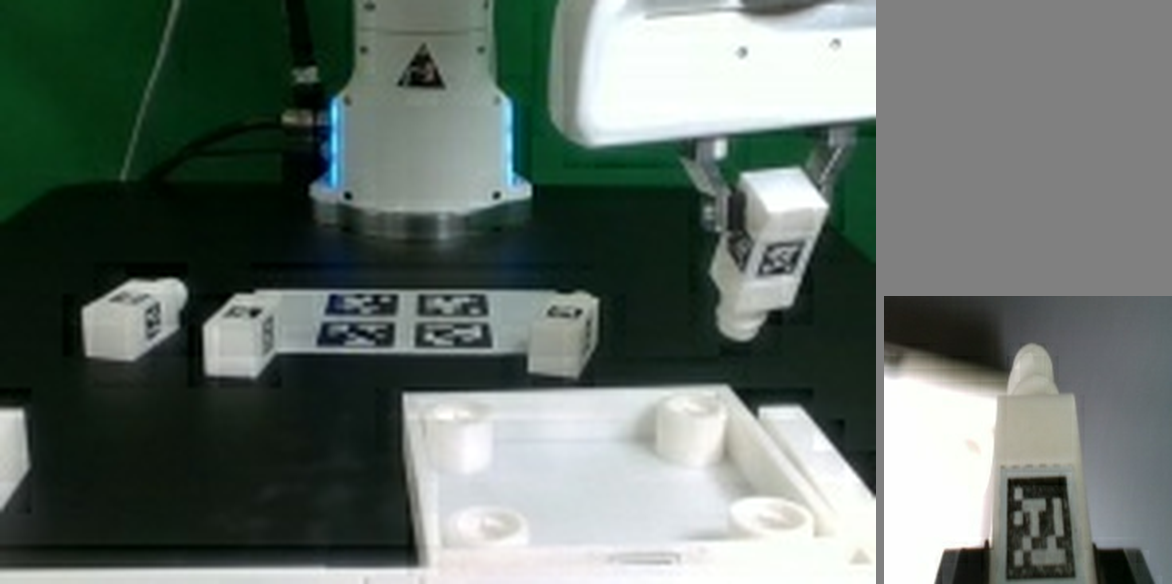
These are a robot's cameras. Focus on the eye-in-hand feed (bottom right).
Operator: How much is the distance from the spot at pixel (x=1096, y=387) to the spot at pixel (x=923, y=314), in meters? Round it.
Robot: 0.13
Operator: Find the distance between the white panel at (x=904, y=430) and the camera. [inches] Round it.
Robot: 8
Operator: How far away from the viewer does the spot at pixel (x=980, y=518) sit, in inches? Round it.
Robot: 9
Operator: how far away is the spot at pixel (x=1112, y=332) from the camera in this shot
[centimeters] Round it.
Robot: 19
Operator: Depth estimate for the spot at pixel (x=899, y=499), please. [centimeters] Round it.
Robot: 21
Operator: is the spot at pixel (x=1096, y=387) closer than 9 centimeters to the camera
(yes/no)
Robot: No
